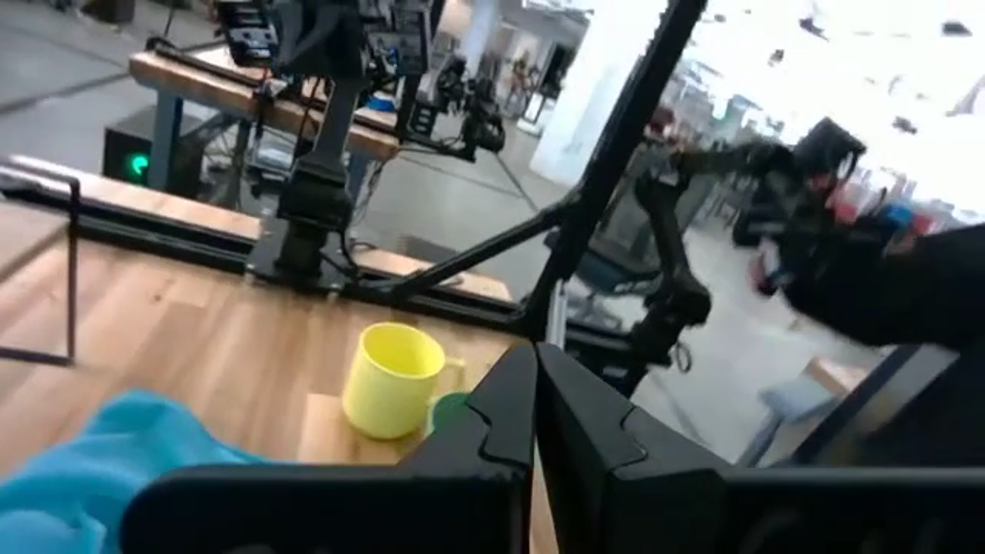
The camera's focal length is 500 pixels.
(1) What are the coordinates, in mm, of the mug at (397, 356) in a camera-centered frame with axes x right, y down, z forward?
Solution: -105, 81, 535
